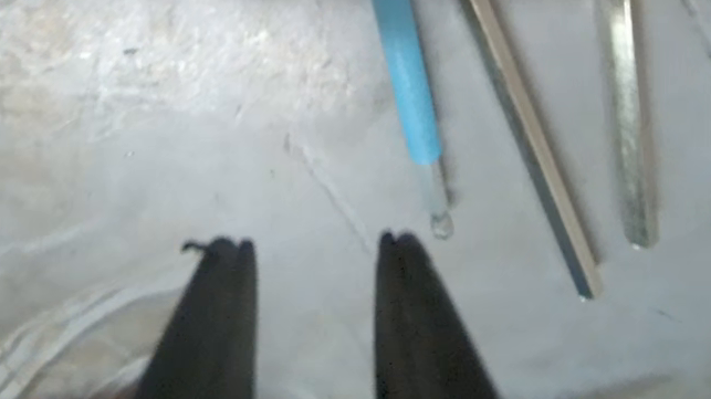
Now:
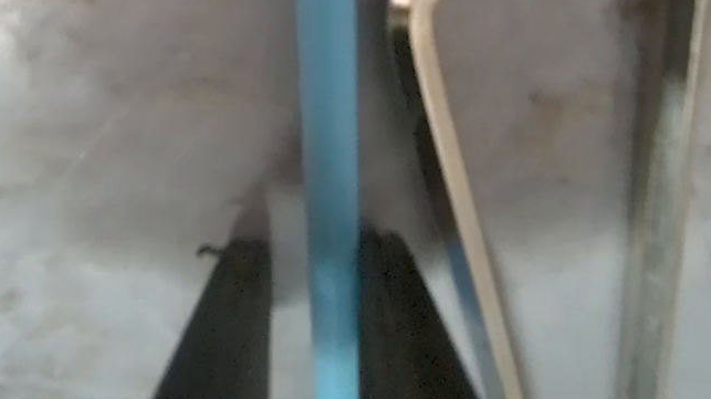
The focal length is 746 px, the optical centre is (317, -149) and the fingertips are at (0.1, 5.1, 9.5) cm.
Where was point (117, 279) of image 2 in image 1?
out of view
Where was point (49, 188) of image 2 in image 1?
out of view
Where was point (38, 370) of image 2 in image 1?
[140, 82]
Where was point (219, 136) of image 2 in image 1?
out of view
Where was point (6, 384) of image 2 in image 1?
[117, 95]
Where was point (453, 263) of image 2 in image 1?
out of view
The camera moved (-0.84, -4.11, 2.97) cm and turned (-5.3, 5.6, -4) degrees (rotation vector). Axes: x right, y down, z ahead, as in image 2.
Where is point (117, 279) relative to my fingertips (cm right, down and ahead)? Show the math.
Same point in image 1: out of view, so can't triangulate
Estimated depth ~ 9.3 cm
Right of the camera ~ -2.5 cm
Down from the camera ~ 5.0 cm
Offset = (right, down, depth) - fingertips = (-2.5, 5.0, 9.3) - (0.1, 5.1, 9.5) = (-2.6, -0.1, -0.2) cm
Is that point where the fingertips would close? maybe
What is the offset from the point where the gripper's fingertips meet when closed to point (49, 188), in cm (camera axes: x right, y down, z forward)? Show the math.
Same point in image 1: out of view, so can't triangulate
Estimated depth ~ 8.7 cm
Right of the camera ~ -3.1 cm
Down from the camera ~ 3.7 cm
Offset = (right, down, depth) - fingertips = (-3.1, 3.7, 8.7) - (0.1, 5.1, 9.5) = (-3.2, -1.4, -0.8) cm
Is that point where the fingertips would close? maybe
